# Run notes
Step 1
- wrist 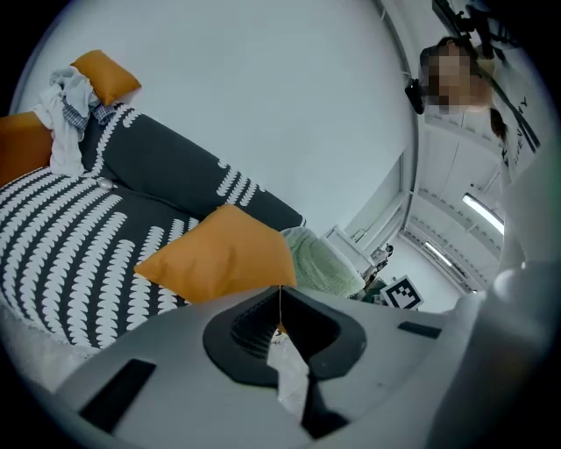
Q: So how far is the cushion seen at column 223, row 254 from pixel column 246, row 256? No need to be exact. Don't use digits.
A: fifty-one millimetres
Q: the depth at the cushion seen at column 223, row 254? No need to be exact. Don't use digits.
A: two hundred fifty-eight millimetres
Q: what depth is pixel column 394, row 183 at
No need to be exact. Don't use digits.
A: two thousand one hundred four millimetres
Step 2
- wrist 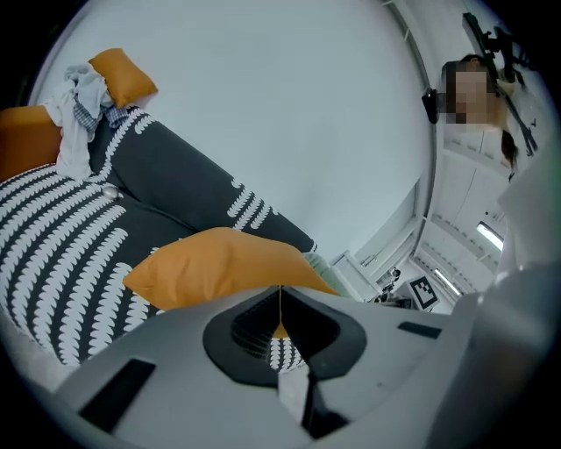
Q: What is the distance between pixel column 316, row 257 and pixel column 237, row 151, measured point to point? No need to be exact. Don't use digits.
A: eight hundred four millimetres
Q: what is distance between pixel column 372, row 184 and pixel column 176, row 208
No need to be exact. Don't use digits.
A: one thousand three hundred thirty-two millimetres
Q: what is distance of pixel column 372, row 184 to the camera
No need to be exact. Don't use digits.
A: nine hundred sixty-five millimetres
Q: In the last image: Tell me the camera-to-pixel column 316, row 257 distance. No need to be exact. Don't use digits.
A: eight hundred eighty-nine millimetres
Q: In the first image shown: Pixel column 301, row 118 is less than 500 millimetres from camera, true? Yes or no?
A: no
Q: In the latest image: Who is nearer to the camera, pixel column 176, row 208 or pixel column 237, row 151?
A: pixel column 176, row 208
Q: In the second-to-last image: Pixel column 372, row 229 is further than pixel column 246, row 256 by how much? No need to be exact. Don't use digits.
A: two thousand three hundred ninety millimetres
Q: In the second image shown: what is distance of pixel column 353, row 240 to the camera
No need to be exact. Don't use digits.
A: one thousand two hundred eighty-nine millimetres
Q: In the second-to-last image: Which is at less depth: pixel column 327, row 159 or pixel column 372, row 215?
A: pixel column 327, row 159
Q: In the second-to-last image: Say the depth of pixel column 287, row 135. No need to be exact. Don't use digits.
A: six hundred eighty-nine millimetres
